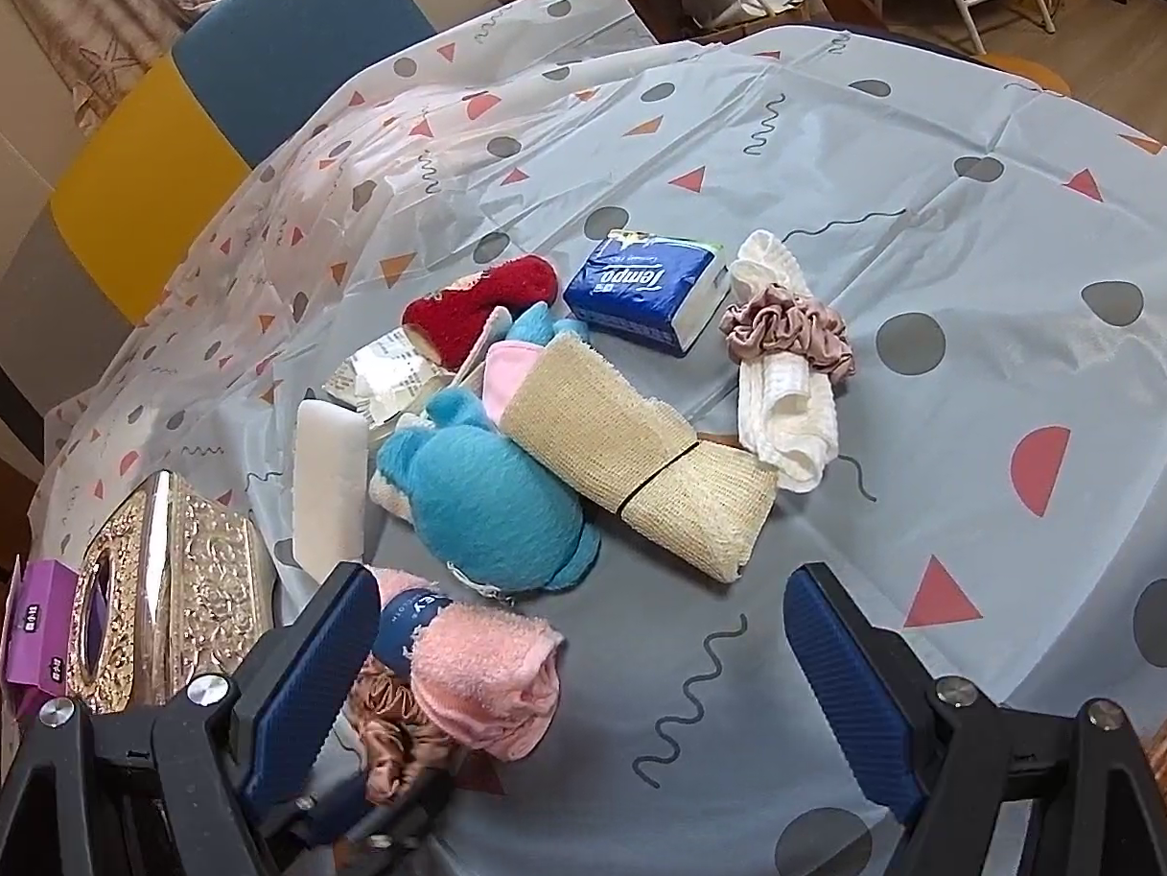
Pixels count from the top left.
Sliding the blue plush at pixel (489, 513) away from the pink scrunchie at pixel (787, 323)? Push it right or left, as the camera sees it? left
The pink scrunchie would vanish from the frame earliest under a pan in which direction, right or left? left
